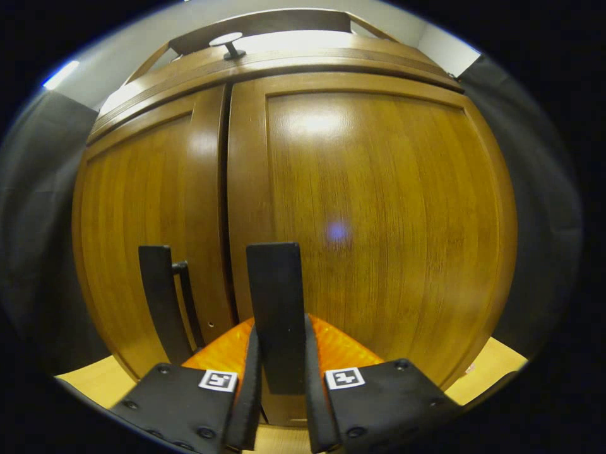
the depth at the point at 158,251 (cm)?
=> Estimated at 10.9 centimeters.
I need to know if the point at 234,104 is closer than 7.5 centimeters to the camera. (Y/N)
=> N
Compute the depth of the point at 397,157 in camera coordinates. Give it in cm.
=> Close to 14.3 centimeters.
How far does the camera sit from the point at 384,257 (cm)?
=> About 14.3 centimeters from the camera.
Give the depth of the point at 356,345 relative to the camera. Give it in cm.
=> It's roughly 9.0 centimeters from the lens.
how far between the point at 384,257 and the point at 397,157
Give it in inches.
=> 3.6 inches
